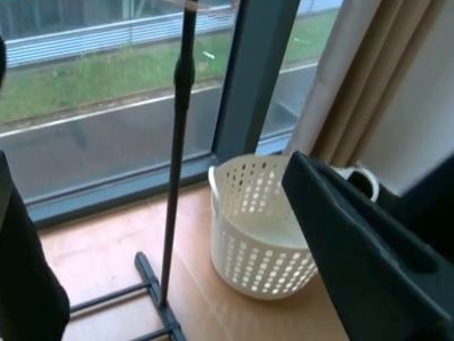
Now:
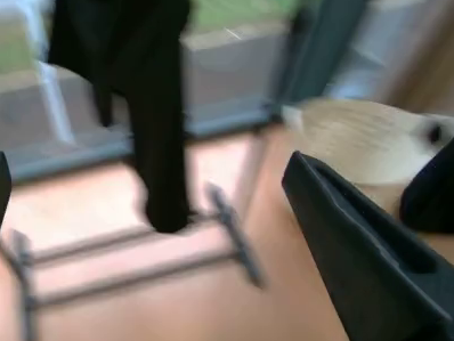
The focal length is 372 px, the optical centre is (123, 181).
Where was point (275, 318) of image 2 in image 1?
out of view
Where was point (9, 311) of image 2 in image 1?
out of view
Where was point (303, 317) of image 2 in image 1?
out of view
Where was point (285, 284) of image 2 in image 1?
out of view
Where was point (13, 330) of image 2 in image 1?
out of view
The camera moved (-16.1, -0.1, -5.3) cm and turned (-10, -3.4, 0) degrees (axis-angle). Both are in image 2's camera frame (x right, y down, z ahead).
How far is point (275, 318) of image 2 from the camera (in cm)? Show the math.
Match in image 1: out of view, so can't triangulate
Estimated depth ≈ 105.5 cm
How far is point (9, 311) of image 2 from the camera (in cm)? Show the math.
Match in image 1: out of view, so can't triangulate
Estimated depth ≈ 114.2 cm
